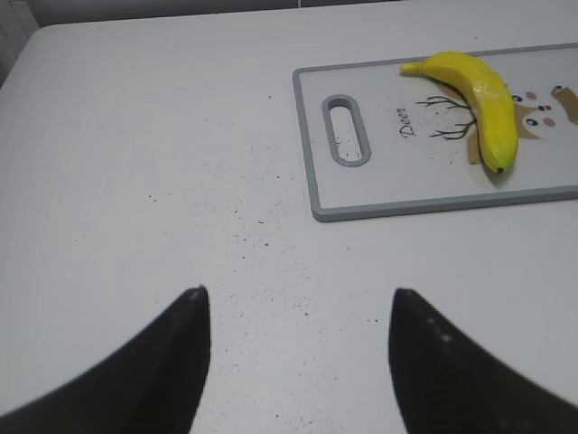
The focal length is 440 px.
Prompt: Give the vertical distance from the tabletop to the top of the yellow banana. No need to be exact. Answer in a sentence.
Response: Measured up from the tabletop, the highest point of the yellow banana is at 4 cm.

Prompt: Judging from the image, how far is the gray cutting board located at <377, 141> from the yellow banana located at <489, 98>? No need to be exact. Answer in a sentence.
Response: The 3D distance between the gray cutting board located at <377, 141> and the yellow banana located at <489, 98> comes to 11 cm.

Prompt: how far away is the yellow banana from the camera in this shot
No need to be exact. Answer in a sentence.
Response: Seen from the camera, the yellow banana lies at a depth of 44 cm.

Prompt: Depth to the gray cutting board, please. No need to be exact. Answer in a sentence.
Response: From the viewpoint of this photo, the gray cutting board is 46 cm away.

